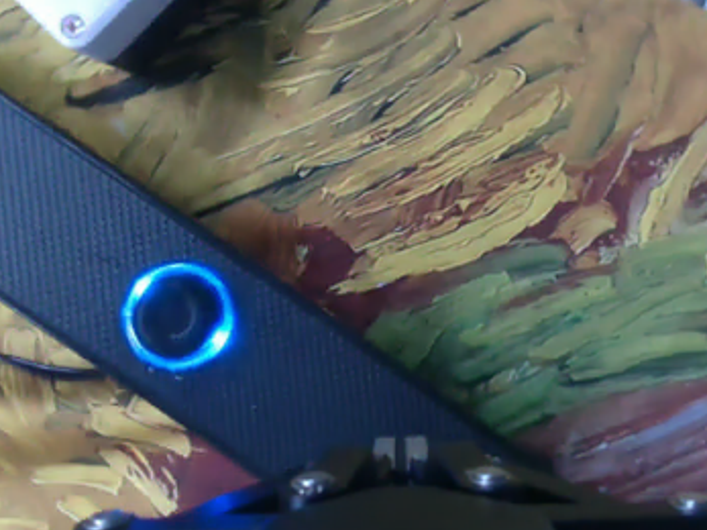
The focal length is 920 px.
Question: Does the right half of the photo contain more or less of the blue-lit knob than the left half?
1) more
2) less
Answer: 2) less

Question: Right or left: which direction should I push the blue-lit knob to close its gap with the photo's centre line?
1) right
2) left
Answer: 1) right

